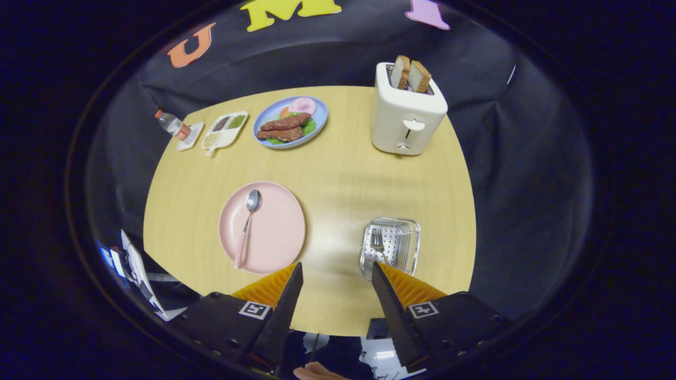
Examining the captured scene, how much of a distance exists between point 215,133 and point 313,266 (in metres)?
0.536

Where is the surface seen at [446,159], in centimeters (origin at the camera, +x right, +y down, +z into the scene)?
(26.2, -10.1, 36.6)

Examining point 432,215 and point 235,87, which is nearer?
point 432,215

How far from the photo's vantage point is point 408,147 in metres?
0.326

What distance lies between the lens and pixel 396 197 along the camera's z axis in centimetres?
34.1

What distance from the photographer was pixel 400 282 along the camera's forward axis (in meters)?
0.099

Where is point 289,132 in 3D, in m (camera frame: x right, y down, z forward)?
(-0.127, -0.166, 0.365)

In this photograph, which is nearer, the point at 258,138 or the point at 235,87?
the point at 258,138

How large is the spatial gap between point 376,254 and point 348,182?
176mm

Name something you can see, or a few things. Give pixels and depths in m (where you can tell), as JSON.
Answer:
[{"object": "white toaster", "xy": [407, 113], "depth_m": 0.236}, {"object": "white square coaster", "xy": [191, 136]}, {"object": "small bottle", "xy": [171, 124]}, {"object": "blue plate", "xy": [290, 126], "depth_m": 0.367}, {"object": "pale wooden counter", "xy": [338, 174], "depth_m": 0.365}, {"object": "wire cutlery holder", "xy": [392, 247]}]

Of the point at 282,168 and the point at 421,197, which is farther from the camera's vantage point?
the point at 282,168

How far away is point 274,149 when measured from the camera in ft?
1.293

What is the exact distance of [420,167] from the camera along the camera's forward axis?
36.1 centimetres

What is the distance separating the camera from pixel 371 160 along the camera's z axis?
0.372 m

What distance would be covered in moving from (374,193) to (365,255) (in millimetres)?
143

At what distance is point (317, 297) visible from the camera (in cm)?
27.6

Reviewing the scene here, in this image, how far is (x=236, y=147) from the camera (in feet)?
1.321

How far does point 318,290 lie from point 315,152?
0.346m
